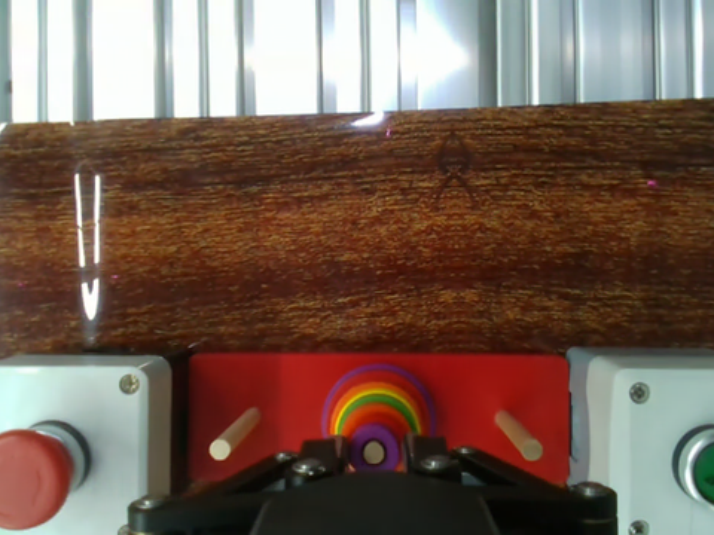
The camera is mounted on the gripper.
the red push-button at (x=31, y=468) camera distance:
9.3 inches.
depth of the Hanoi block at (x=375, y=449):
10.1 inches.
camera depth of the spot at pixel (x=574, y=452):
12.0 inches.
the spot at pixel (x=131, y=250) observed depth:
13.1 inches.
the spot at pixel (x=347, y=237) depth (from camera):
13.0 inches.
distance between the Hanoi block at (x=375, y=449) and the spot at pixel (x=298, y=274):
4.1 inches.
